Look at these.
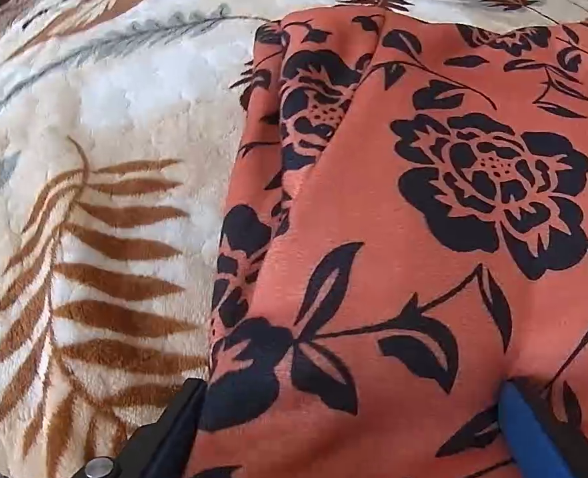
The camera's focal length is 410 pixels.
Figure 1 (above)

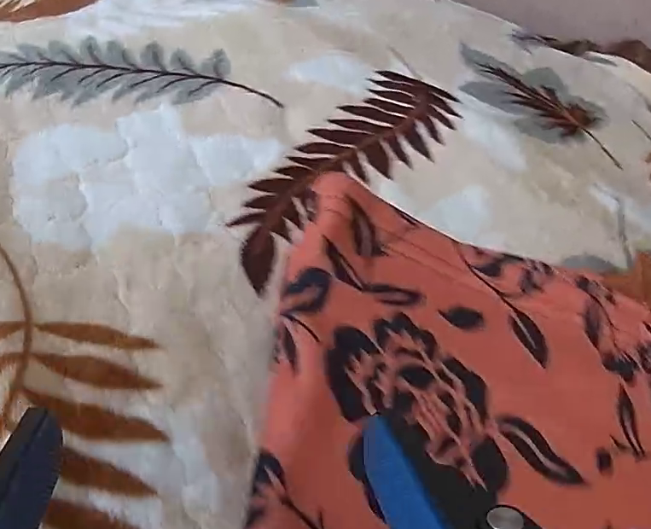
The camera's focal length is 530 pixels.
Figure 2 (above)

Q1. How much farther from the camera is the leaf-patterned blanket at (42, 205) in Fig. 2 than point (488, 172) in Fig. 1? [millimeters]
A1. 85 mm.

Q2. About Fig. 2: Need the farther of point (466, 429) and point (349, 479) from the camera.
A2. Point (466, 429).

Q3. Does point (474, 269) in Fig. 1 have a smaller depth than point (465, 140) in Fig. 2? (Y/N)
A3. Y.

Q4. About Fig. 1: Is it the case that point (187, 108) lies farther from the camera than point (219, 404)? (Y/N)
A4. Y.

